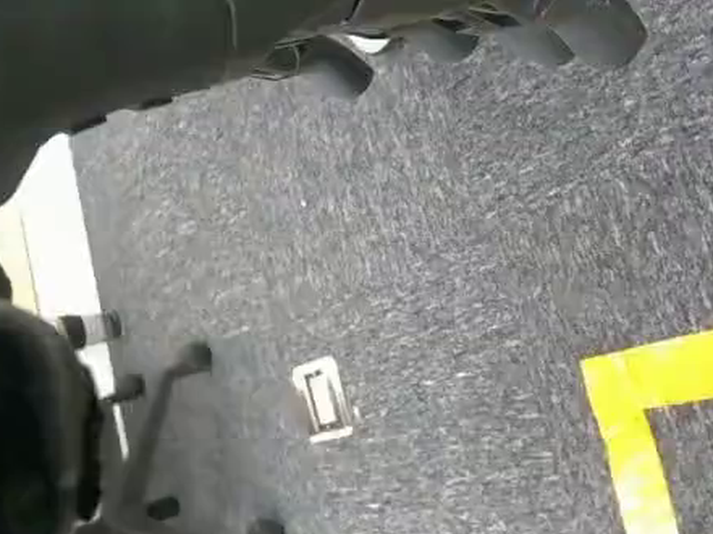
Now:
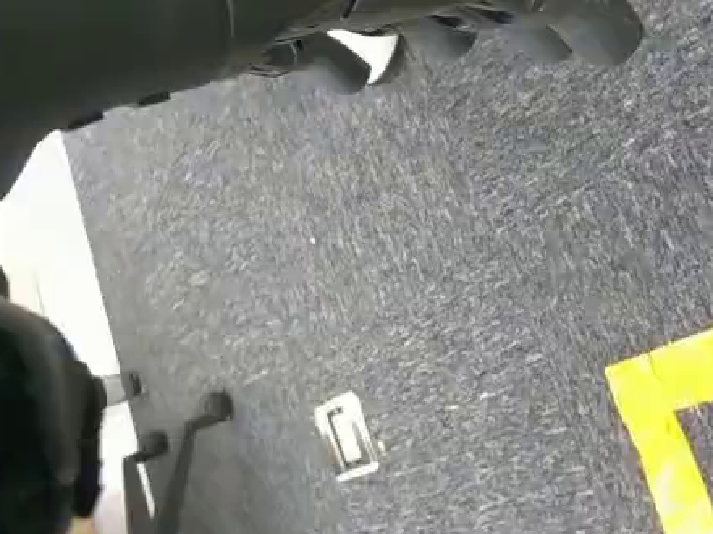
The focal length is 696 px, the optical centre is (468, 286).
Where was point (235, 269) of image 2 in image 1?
[223, 223]
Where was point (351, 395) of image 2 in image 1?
[330, 360]
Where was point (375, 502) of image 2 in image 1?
[346, 465]
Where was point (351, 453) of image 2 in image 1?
[326, 416]
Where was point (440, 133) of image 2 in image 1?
[439, 111]
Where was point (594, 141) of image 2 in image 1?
[591, 137]
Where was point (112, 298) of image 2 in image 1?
[96, 238]
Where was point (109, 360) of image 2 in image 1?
[90, 300]
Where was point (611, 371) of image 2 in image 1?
[587, 364]
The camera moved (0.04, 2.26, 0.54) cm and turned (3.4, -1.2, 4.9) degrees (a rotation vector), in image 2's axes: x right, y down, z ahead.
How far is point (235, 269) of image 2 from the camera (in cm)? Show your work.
Same point in image 1: (223, 223)
Lens distortion: small
With the camera's turn undone = (223, 223) rotated by (-3.4, 1.2, -4.9) degrees = (237, 285)
Disparity in y = 285 − 269 = 16 px
Pixels from centre = 285 − 286 = -1 px
Depth = (focal length × move down − pixels from centre × move ahead) / disparity = (696 × 2.26 − (-1) × 0.54) / 16 = (1572.96 − (-0.54)) / 16 = 1573.5 / 16 = 98.3 cm
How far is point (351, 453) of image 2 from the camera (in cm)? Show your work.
Same point in image 1: (326, 416)
Lens distortion: small
With the camera's turn undone = (326, 416) rotated by (-3.4, 1.2, -4.9) degrees = (353, 470)
Disparity in y = 470 − 453 = 17 px
Pixels from centre = 470 − 286 = 184 px
Depth = (focal length × move down − pixels from centre × move ahead) / disparity = (696 × 2.26 − 184 × 0.54) / 17 = (1572.96 − 99.36) / 17 = 1473.6 / 17 = 86.7 cm
